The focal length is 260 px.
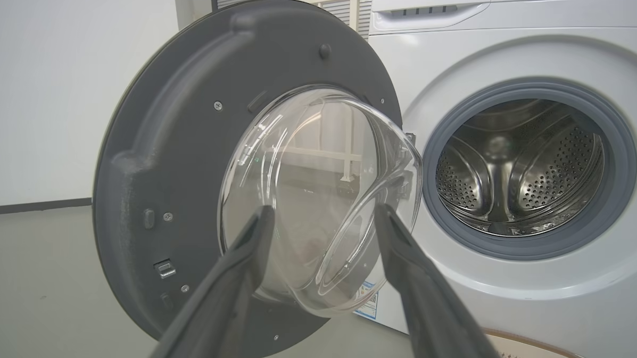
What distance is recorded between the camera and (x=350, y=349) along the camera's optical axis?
65.0 cm

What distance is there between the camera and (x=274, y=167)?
0.25m

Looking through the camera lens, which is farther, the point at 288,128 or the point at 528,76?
the point at 528,76

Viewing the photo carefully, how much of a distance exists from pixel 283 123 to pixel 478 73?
1.247 feet

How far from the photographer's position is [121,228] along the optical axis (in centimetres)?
19.6

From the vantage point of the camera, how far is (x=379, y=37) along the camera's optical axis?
48.1cm

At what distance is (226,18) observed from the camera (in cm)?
22.0

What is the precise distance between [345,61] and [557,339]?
66.1 centimetres

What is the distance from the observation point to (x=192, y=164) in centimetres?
22.1

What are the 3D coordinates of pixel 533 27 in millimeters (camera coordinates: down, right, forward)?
(-231, 329, 366)

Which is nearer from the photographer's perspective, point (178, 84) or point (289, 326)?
point (178, 84)

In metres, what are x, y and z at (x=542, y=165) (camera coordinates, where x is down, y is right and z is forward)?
(-0.036, 0.595, 0.661)

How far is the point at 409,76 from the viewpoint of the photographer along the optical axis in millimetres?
477

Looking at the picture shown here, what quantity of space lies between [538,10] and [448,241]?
443mm

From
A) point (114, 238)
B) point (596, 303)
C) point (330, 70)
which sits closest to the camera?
point (114, 238)

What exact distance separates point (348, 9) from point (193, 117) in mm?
1258

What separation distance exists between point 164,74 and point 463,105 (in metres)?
0.47

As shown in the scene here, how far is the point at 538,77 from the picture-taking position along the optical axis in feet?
1.30

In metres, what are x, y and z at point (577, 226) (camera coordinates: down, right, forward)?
(0.086, 0.468, 0.444)

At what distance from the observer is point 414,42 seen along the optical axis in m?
0.46

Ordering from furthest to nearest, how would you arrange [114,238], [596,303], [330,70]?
[596,303]
[330,70]
[114,238]

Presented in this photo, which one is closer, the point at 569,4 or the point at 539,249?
the point at 569,4

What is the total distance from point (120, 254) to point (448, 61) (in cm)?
52.0
